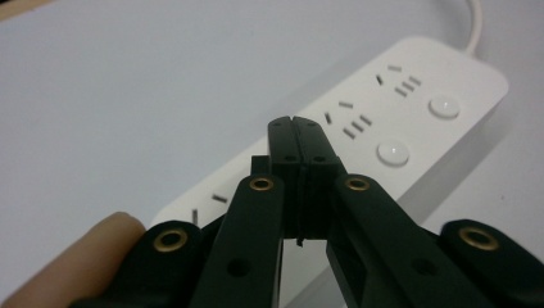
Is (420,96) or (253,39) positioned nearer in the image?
(420,96)

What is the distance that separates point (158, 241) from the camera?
6.2 centimetres

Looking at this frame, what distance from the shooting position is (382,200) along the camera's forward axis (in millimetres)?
71

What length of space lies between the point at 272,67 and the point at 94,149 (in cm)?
14.5

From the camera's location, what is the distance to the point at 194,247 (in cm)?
6.1

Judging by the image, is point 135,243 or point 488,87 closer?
point 135,243

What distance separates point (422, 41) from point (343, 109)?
3.11 inches

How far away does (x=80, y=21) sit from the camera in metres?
0.297

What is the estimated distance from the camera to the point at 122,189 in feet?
0.576

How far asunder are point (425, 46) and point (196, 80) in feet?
0.541

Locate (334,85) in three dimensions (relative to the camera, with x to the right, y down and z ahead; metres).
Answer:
(0.046, -0.051, 0.206)

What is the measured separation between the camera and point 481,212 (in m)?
0.152

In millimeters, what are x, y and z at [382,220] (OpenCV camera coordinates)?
(26, 15, 64)

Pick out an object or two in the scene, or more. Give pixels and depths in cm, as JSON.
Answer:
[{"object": "power strip", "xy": [411, 109], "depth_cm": 15.0}]

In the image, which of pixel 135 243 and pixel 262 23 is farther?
pixel 262 23

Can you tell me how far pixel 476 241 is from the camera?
0.061 meters

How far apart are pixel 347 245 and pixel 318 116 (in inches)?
3.60

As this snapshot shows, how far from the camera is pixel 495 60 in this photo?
0.675 feet
